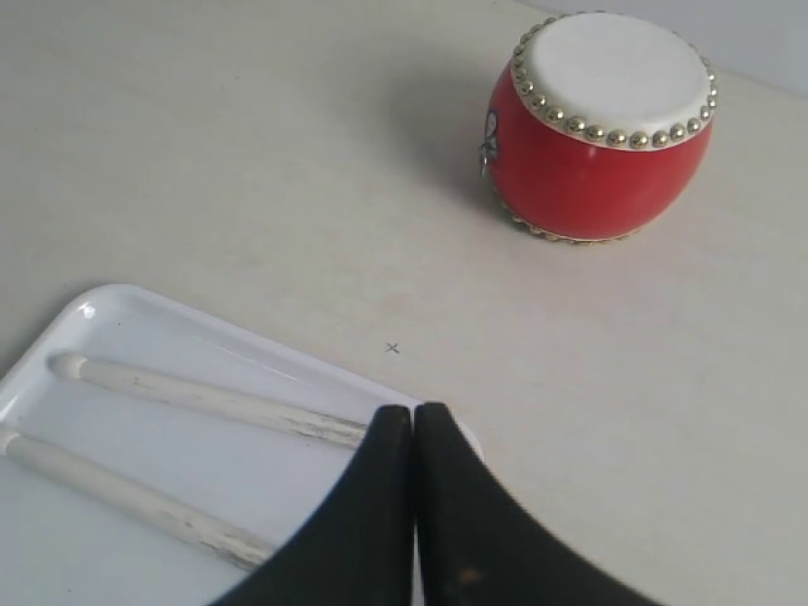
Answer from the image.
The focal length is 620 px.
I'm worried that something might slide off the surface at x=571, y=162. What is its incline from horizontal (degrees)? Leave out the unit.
81
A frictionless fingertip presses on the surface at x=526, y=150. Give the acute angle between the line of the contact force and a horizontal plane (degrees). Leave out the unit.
9
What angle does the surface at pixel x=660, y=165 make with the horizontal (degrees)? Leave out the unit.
77
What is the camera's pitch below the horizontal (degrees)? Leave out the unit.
58
